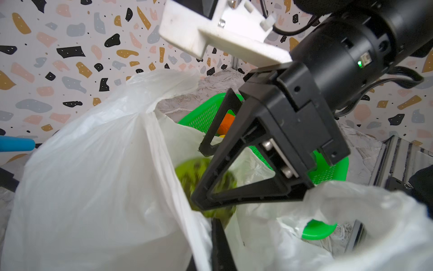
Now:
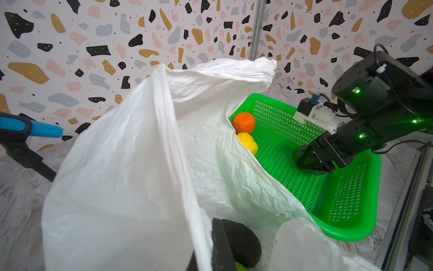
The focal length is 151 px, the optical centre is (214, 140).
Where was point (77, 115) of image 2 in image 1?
[51, 121]
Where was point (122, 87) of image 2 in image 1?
[101, 89]
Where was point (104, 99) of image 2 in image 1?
[81, 103]
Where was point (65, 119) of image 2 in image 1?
[38, 126]
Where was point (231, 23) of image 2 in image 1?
hidden
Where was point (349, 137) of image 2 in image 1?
moved
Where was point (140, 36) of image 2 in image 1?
[117, 35]
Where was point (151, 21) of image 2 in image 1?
[128, 20]
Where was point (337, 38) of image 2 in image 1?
hidden
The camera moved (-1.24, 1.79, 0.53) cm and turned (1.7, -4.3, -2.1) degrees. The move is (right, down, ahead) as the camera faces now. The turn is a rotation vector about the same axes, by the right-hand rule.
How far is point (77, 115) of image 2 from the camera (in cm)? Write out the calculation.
Match in image 1: (51, 121)
Lens distortion: small
Corrected for the turn = (51, 121) rotated by (-1.7, 4.3, 2.1) degrees = (75, 121)
Disparity in y = 121 - 115 = 6 px, too small to triangulate
Estimated depth ≈ 46.4 cm
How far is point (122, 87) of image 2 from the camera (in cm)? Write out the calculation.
Match in image 1: (101, 89)
Lens distortion: small
Corrected for the turn = (101, 89) rotated by (-1.7, 4.3, 2.1) degrees = (120, 93)
Disparity in y = 93 - 87 = 6 px, too small to triangulate
Estimated depth ≈ 50.6 cm
